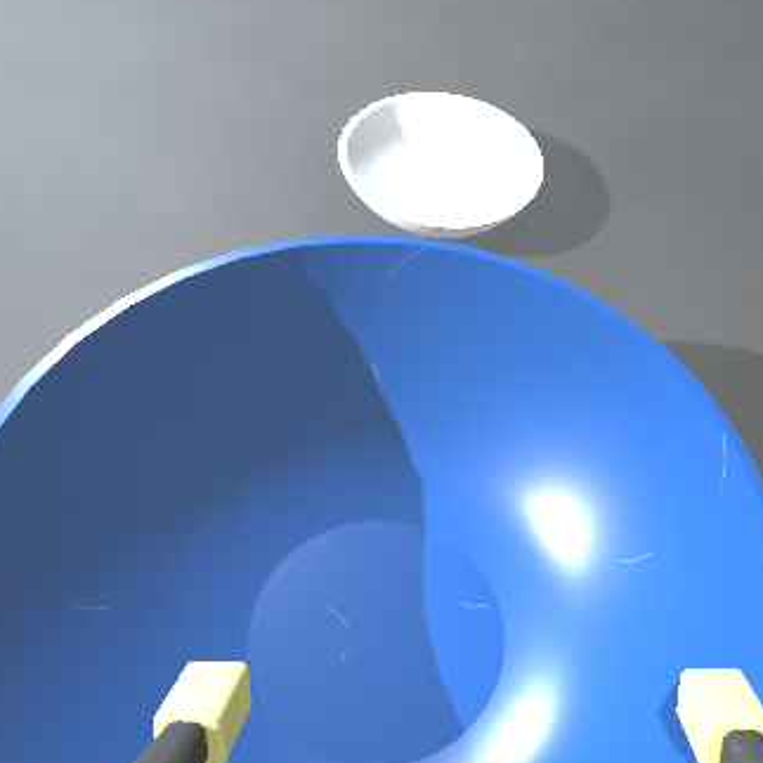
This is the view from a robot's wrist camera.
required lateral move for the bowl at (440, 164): Left
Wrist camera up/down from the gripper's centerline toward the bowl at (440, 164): Up
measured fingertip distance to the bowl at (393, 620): 4 inches
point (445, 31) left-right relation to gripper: Left
